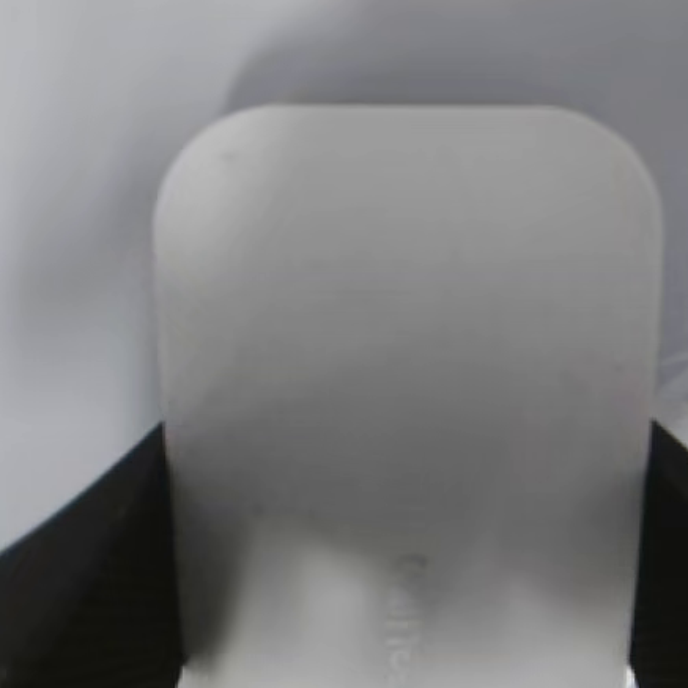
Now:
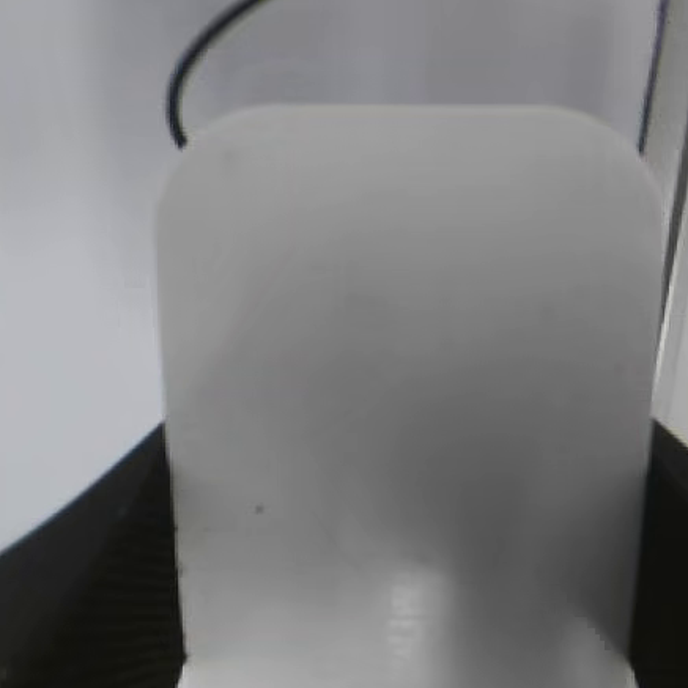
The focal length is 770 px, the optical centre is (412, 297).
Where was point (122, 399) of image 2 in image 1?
out of view
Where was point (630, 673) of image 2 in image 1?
moved
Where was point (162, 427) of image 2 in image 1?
on the gripper
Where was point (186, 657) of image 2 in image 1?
moved
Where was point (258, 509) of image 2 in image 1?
moved
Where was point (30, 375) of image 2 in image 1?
out of view
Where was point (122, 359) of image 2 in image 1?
out of view
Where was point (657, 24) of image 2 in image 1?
out of view
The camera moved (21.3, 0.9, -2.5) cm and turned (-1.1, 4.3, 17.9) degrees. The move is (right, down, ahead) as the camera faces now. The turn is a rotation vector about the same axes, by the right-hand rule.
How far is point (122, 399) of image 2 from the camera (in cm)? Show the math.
In image 1: out of view, so can't triangulate
Depth ≈ 19.5 cm
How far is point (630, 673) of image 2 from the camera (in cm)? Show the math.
In image 1: it moved, so can't triangulate
Depth ≈ 10.5 cm
